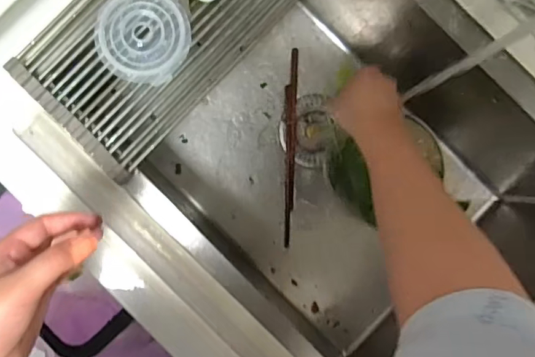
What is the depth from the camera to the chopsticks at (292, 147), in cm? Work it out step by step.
Edges: (292, 48), (288, 247)
Real span across the line of sight ≈ 30.2 cm
Span in the image = sqrt((292 - 288)^2 + (247 - 48)^2) = 199 px
Focal length ≈ 490 px
Distance = focal length * real span / span in the image = 490 * 30.2 / 199 = 74.4 cm
